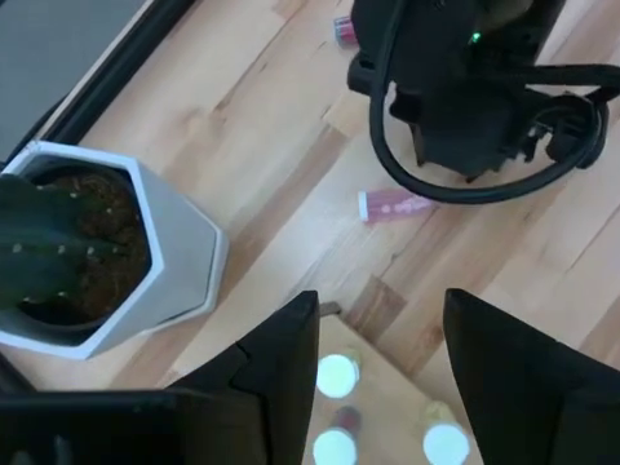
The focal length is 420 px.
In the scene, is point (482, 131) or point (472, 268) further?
point (472, 268)

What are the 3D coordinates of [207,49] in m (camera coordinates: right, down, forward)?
(-0.103, -0.185, 0.433)

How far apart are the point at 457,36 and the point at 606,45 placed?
287 mm

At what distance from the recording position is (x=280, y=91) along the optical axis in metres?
0.41

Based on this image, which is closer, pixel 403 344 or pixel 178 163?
pixel 403 344

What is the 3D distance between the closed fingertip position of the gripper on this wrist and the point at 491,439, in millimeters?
40

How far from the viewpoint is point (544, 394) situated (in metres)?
0.06

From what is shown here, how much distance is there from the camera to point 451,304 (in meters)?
0.10

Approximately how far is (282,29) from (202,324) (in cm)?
29.8

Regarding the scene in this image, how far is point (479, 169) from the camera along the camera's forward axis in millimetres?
251

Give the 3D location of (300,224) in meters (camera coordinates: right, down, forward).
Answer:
(-0.008, -0.008, 0.390)

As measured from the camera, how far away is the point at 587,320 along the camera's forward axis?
32.8 centimetres

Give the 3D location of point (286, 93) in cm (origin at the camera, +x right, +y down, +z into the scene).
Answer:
(-2.2, -13.5, 41.0)

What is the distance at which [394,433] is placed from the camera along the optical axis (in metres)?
0.31

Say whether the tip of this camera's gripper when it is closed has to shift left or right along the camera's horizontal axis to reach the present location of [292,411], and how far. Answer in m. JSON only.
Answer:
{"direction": "left", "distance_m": 0.022}

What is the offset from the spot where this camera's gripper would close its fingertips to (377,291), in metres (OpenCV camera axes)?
(0.042, 0.032, 0.259)

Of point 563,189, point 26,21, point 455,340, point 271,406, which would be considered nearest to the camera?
point 271,406

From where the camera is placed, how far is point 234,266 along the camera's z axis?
39.6cm

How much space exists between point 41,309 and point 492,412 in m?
0.30

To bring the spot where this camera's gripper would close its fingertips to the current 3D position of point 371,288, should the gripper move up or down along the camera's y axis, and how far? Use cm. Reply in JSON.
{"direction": "down", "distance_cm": 3.0}

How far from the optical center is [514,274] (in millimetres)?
345

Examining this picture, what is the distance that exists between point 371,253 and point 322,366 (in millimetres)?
137

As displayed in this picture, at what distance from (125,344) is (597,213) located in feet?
1.45

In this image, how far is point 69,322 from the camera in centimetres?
28.0

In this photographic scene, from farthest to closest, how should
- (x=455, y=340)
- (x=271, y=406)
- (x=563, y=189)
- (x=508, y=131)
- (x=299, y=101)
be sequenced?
(x=299, y=101) > (x=563, y=189) > (x=508, y=131) > (x=455, y=340) > (x=271, y=406)

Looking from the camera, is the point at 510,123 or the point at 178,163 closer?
the point at 510,123

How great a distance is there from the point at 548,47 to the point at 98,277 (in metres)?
0.41
